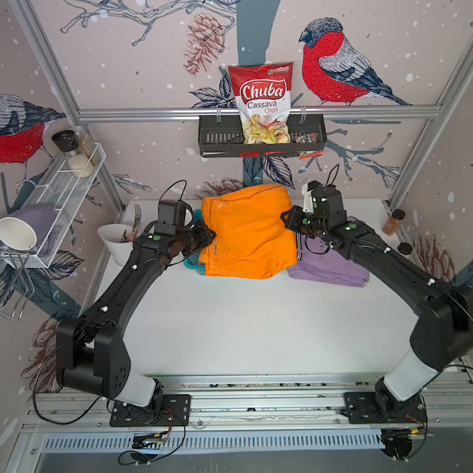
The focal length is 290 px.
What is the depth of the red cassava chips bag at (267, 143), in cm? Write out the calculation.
True span ≈ 14.3 cm
Edge pixels: (244, 144), (290, 142)
Span in pixels = sqrt((290 - 244)^2 + (144 - 142)^2) = 46 px
Depth = focal length * true span / span in pixels = 290 * 14.3 / 46 = 90.2 cm
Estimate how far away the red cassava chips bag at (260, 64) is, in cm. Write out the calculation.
True span ≈ 18.4 cm
Edge pixels: (227, 66), (293, 62)
Span in pixels = sqrt((293 - 227)^2 + (66 - 62)^2) = 66 px
Depth = focal length * true span / span in pixels = 290 * 18.4 / 66 = 80.8 cm
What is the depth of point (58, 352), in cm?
43.6
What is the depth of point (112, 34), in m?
0.786
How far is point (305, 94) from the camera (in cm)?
94.6
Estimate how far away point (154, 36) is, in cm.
80.5
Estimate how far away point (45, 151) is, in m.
0.844
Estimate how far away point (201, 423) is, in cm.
73.5
